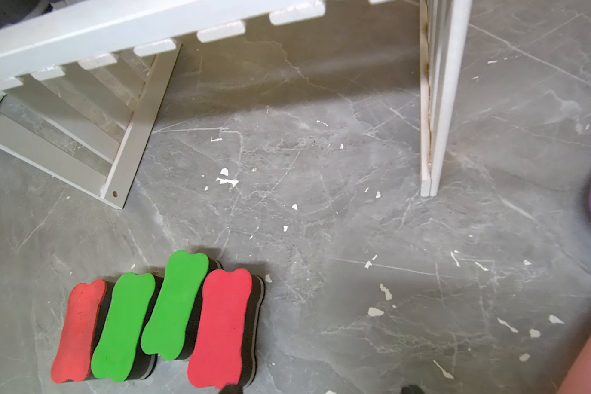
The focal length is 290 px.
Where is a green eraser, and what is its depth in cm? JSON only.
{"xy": [170, 331], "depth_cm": 20.2}
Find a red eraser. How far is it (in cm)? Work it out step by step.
Position in the image: (222, 361)
Edge pixels: (199, 326), (255, 332)
Size in pixels = sqrt((255 - 199)^2 + (332 - 326)^2) = 56 px
Real size: about 3.8 cm
Depth = focal length * real size / size in pixels = 290 * 3.8 / 56 = 19.7 cm
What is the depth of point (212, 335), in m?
0.19
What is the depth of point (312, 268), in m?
0.21
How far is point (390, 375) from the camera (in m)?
0.17
